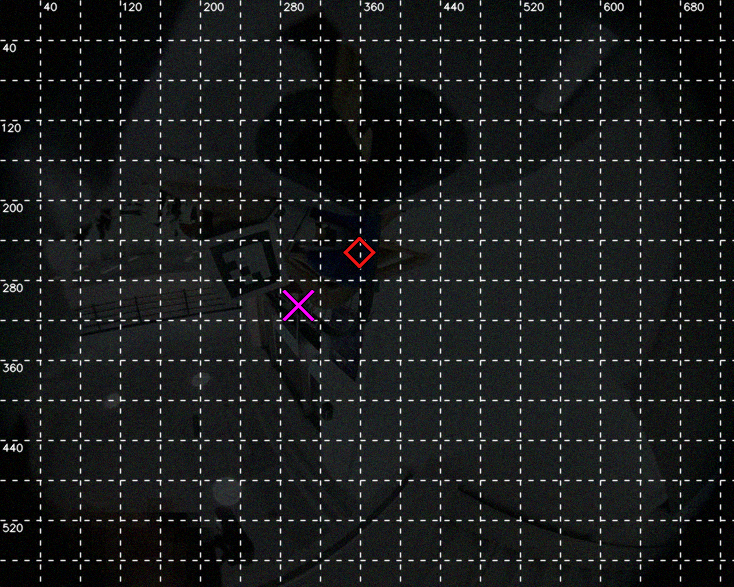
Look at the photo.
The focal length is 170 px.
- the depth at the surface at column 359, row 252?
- ~21.9 cm
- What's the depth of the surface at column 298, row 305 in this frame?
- ~42.8 cm
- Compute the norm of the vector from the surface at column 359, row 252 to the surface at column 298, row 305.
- ~27.9 cm
